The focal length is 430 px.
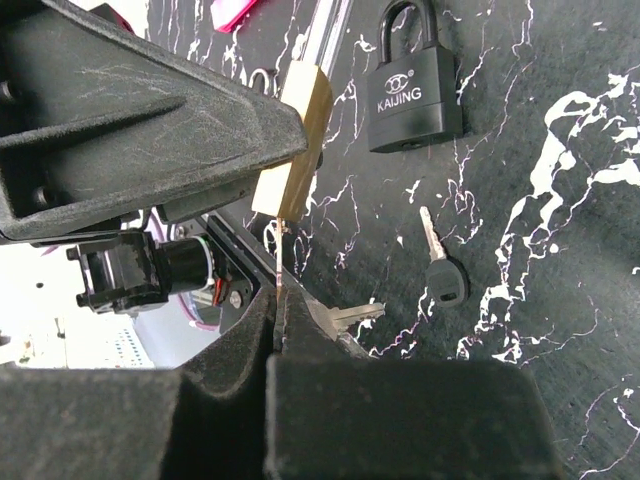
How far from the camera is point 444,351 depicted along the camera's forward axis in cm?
28.1

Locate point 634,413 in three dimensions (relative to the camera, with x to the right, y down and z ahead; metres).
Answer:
(0.146, 0.081, 0.204)

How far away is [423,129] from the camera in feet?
0.780

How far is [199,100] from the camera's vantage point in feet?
0.385

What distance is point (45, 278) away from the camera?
1.309ft

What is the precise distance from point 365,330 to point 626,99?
217mm

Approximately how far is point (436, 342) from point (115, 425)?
27.5cm

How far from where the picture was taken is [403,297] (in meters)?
0.301

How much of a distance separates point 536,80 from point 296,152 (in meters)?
0.160

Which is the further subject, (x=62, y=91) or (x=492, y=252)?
(x=492, y=252)

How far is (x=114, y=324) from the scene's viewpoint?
2.669ft

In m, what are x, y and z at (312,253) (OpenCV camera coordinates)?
(-0.007, 0.012, 0.372)

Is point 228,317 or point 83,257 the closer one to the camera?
point 83,257

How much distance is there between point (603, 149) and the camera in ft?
0.656

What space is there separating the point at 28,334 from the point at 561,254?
151.3 cm

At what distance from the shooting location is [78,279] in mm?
412

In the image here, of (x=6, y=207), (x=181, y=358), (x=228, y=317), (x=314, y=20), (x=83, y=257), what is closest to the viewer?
(x=6, y=207)

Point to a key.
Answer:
(278, 262)
